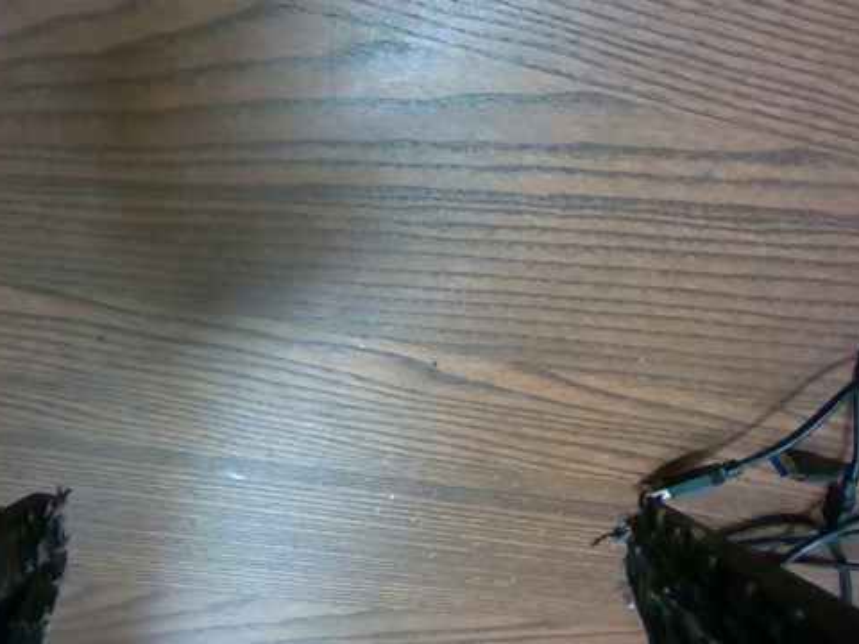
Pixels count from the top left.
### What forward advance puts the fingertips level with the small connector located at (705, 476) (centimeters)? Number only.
17.0

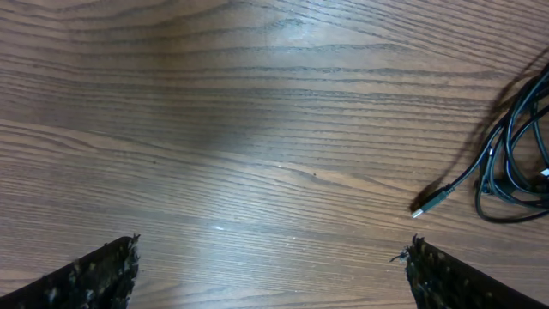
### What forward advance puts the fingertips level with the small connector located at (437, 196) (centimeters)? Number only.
16.8

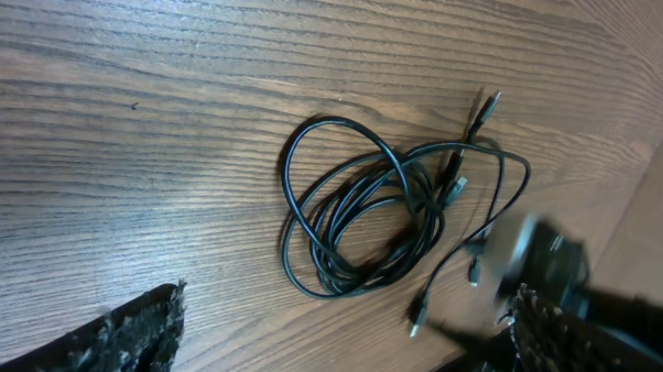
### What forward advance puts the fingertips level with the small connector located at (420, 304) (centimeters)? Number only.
22.4

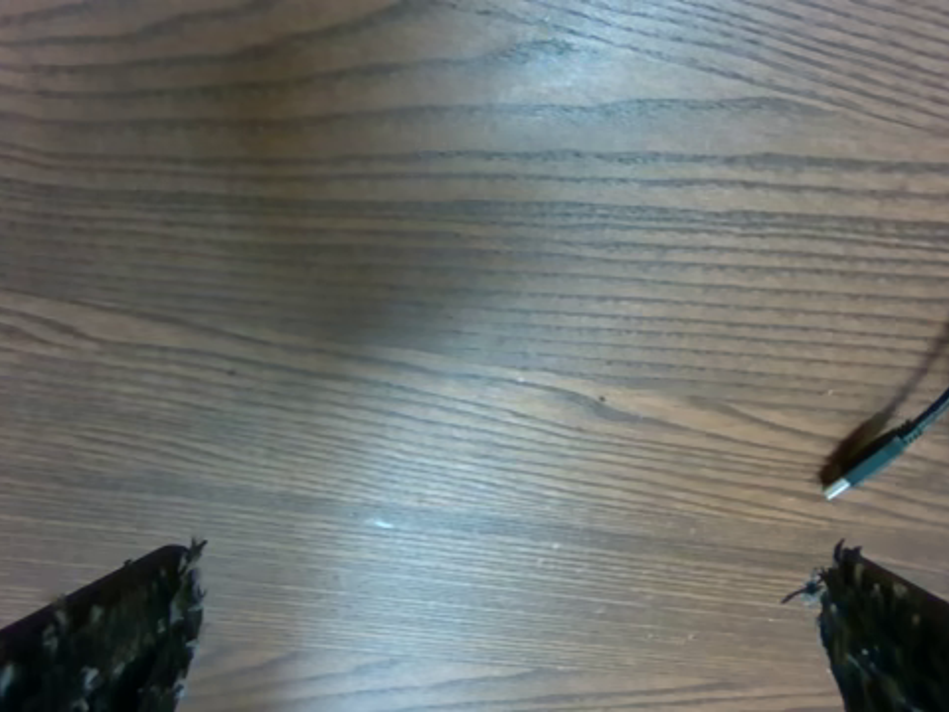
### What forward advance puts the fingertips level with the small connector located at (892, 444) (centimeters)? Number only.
17.0

